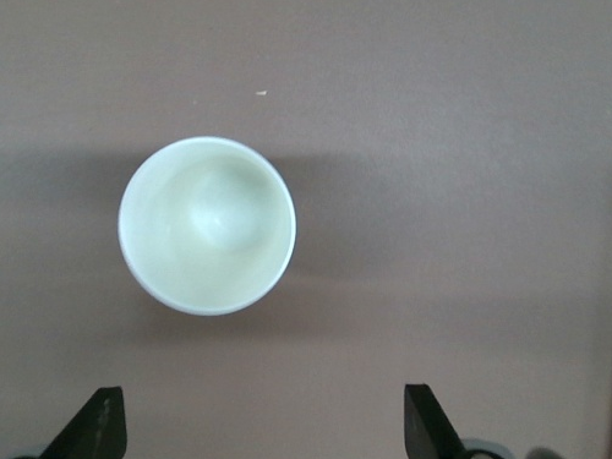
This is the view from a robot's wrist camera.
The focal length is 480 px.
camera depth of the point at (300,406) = 11.7 inches
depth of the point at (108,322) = 11.4 inches
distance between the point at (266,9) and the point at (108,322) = 8.2 inches
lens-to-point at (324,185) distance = 11.0 inches
